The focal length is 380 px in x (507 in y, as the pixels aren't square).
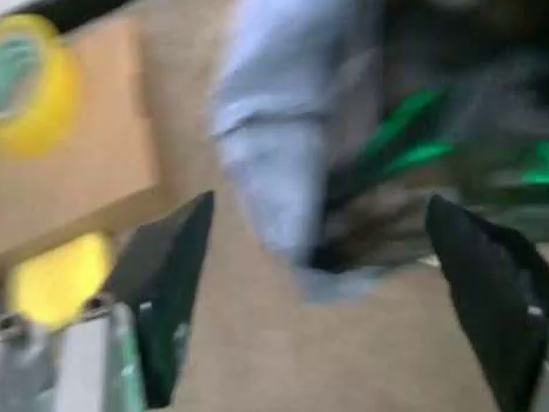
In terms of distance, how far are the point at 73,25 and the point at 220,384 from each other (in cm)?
43.4

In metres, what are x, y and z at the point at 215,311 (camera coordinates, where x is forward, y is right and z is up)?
(0.428, -0.066, -0.088)

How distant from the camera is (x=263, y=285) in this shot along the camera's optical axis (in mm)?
427

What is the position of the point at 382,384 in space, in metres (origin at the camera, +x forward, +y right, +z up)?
(0.381, 0.110, -0.136)

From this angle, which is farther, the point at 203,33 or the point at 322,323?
the point at 203,33

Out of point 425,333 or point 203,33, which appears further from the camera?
point 203,33

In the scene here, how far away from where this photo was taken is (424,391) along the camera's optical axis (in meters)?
0.373

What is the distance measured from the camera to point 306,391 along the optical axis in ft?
1.284

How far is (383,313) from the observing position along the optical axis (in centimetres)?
39.9

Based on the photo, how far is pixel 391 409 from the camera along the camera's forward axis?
37.4 centimetres

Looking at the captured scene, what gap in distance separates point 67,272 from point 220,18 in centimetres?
30.7

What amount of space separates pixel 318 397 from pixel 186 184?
23.9 centimetres

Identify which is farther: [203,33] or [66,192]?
[203,33]

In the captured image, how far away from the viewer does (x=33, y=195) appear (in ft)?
1.376

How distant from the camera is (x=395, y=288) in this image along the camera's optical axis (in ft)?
1.324

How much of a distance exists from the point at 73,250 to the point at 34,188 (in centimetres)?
6.6

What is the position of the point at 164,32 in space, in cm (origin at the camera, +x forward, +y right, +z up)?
(53.4, -15.1, 17.8)

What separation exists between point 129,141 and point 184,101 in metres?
0.106

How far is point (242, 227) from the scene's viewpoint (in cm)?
44.6

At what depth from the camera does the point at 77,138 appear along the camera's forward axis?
0.426 meters

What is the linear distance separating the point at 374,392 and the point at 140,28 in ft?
1.522
